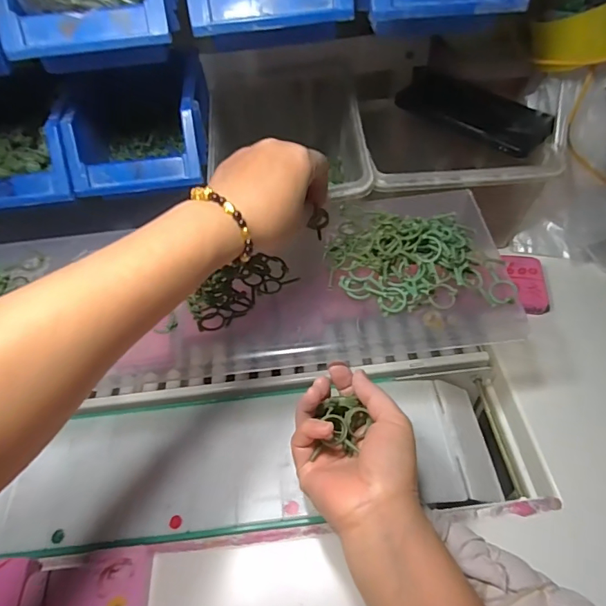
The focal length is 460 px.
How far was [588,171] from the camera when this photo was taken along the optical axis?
474mm

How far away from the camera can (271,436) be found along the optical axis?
406 millimetres

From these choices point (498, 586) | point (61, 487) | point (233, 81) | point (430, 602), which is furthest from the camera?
point (233, 81)

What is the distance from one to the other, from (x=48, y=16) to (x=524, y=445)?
1.728ft

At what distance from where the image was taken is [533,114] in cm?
50.0

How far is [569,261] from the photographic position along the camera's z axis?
0.531m

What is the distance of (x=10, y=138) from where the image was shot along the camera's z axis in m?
0.470

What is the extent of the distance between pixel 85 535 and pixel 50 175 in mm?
326

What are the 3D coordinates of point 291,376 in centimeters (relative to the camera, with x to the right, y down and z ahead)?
(-1.1, 7.6, 45.9)

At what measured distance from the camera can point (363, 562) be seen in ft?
0.843

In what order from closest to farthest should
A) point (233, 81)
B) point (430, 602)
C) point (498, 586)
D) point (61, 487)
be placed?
point (430, 602) → point (498, 586) → point (61, 487) → point (233, 81)

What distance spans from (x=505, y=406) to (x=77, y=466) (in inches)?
16.01

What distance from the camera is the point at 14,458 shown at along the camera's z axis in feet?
0.681

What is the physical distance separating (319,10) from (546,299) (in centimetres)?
35.3

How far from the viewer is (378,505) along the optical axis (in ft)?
0.888

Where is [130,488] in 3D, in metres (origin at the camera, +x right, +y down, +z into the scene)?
(-0.149, 0.162, 0.393)

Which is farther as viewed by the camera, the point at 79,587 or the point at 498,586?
the point at 79,587

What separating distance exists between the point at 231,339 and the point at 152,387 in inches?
3.64

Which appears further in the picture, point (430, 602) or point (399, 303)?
point (399, 303)

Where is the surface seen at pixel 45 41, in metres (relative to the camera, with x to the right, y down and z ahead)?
(-0.193, -0.195, 0.351)

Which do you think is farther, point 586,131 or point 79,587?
point 586,131

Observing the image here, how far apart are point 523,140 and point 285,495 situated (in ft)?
1.354

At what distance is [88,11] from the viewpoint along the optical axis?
34.9 cm
